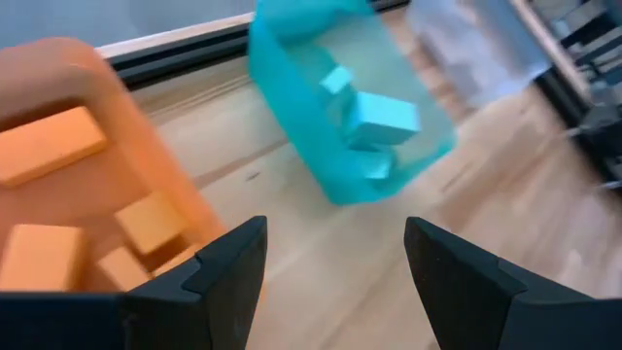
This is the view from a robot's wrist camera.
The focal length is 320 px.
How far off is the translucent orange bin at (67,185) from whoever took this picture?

About 20.7 centimetres.

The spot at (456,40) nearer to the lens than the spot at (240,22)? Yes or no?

No.

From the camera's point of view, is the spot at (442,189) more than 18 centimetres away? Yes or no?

Yes.

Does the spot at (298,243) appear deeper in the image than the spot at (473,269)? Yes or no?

Yes.

